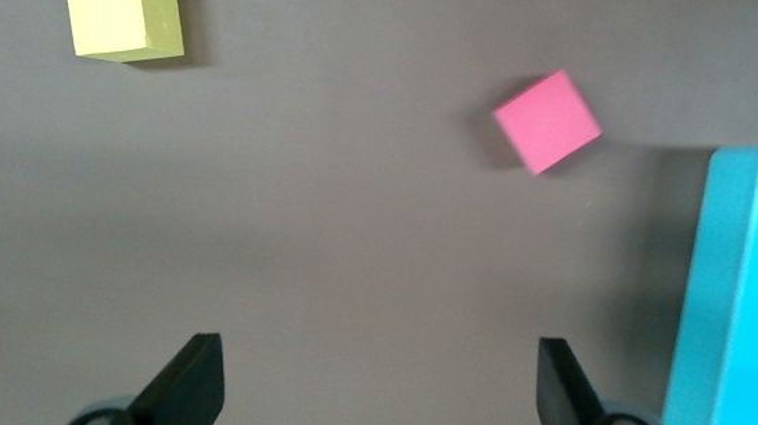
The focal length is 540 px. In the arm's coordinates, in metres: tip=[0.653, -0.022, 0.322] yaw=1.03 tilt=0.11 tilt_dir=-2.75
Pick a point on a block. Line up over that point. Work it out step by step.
Block: pixel (122, 17)
Going straight down, the gripper lands at: (436, 201)
Error right in the picture ≈ -0.250 m
Error up in the picture ≈ 0.162 m
Picture right, in the arm's axes = (cos(yaw), sin(yaw)) = (cos(1.03), sin(1.03)) = (0.515, 0.857)
Picture up, in the arm's axes = (-sin(yaw), cos(yaw)) = (-0.857, 0.515)
Move = error right × picture right + error up × picture up = -0.250 × (0.515, 0.857) + 0.162 × (-0.857, 0.515) = (-0.268, -0.131) m
New position = tip + move = (0.653, -0.022) + (-0.268, -0.131) = (0.385, -0.153) m
Length of the move = √((-0.268)² + (-0.131)²) = 0.298 m
Lined up already (within 0.02 m)? 0.298 ≥ 0.02, so no
